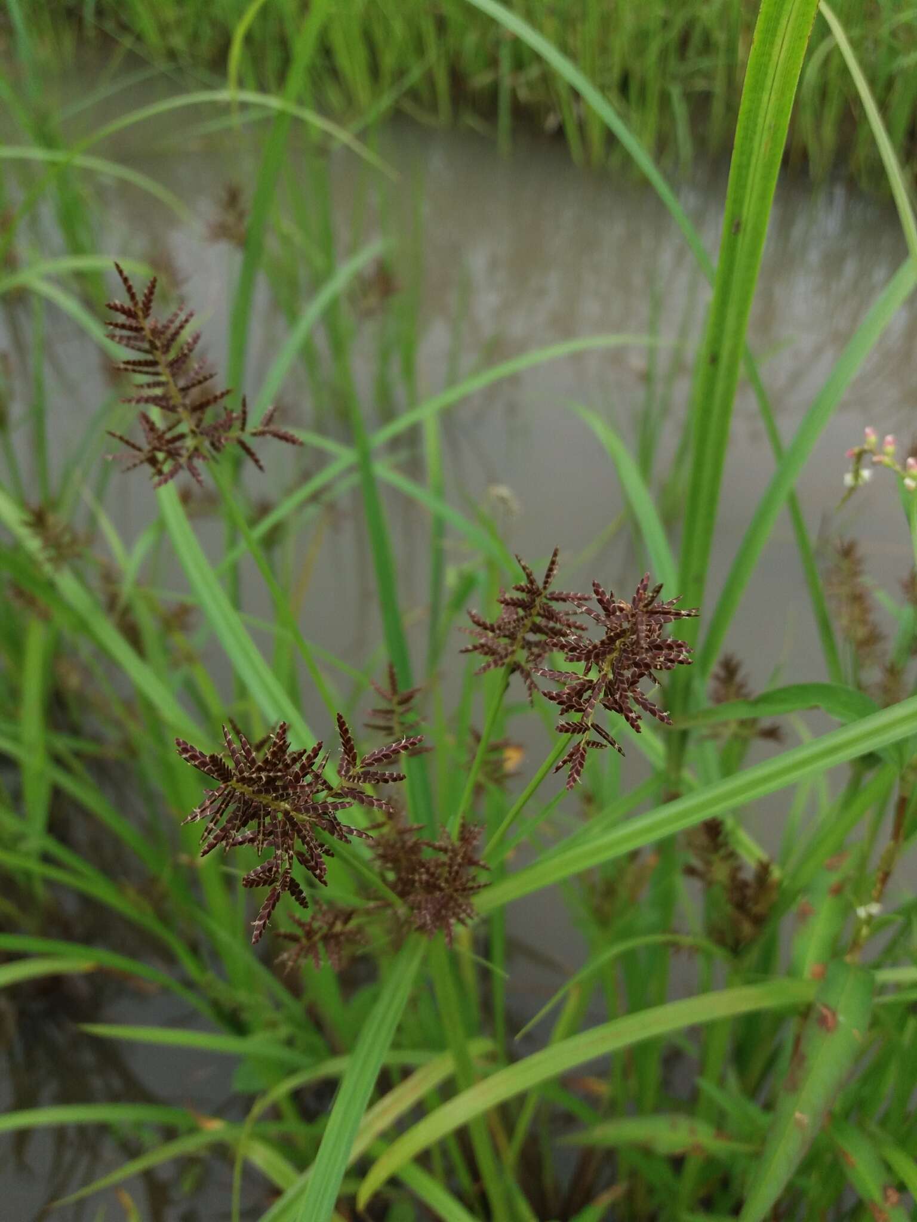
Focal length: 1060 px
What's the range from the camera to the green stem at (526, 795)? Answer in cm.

Looks like 20.2 centimetres.

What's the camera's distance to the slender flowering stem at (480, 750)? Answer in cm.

It's 21.5 centimetres away.

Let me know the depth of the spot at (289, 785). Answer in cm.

Roughly 16.7 centimetres.

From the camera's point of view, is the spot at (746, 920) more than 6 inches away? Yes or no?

yes

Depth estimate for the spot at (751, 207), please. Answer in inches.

That's 8.5 inches.

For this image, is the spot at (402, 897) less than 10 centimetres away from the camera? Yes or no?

no

